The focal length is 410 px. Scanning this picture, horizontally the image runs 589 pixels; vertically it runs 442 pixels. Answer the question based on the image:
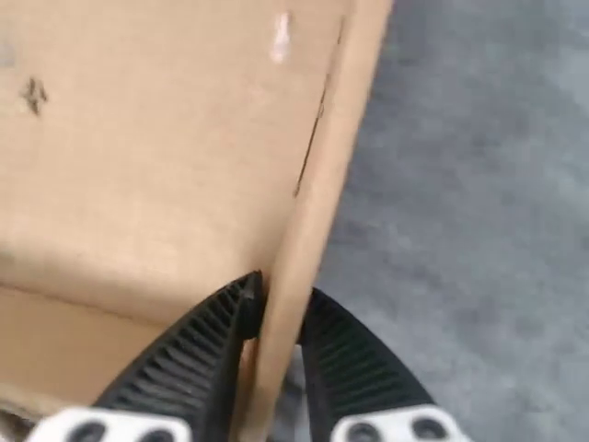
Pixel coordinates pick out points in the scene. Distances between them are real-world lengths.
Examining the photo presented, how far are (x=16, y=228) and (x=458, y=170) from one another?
0.139 meters

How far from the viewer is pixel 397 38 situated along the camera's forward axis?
0.419 feet

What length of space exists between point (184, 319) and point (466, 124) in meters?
0.101

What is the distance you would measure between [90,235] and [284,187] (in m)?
0.062

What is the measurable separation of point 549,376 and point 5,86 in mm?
196

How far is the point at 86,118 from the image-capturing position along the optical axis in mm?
124

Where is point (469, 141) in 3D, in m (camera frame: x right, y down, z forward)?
(0.053, -0.025, 0.132)

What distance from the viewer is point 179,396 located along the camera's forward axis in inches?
3.23

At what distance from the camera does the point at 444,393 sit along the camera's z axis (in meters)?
0.140

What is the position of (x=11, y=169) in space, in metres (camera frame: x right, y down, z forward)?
(-0.088, -0.016, 0.125)

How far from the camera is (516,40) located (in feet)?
0.423

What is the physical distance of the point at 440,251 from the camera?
13.5 cm

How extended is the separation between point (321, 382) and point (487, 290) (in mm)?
75

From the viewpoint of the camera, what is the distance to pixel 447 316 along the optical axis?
0.138 meters

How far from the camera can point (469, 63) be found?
12.9 centimetres

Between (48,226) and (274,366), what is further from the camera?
(48,226)

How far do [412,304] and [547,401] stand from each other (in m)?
0.059

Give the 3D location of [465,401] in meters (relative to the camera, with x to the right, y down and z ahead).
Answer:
(0.055, 0.061, 0.141)

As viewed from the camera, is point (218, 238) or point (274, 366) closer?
point (274, 366)

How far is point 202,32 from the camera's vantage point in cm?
12.2

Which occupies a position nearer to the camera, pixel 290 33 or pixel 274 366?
pixel 274 366
